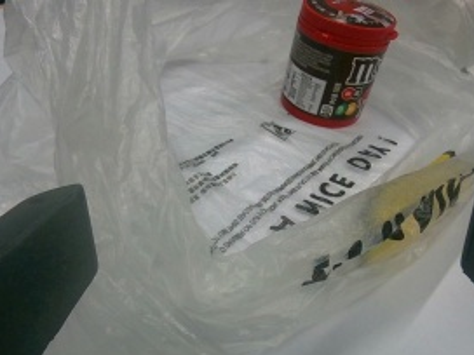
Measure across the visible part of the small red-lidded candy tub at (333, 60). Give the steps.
Actual size ~ 5.9 cm
Edges: (292, 52), (377, 71)
Size in the image = sqrt((377 - 292)**2 + (71 - 52)**2) = 87 px
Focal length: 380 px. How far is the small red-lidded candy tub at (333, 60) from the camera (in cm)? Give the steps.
Distance from the camera = focal length * actual size / size in the image = 380 * 5.9 / 87 = 25.8 cm
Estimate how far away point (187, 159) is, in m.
0.231
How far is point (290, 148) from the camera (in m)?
0.255
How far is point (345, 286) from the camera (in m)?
0.152
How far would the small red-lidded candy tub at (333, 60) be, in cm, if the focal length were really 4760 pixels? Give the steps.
Distance from the camera = focal length * actual size / size in the image = 4760 * 5.9 / 87 = 322.8 cm
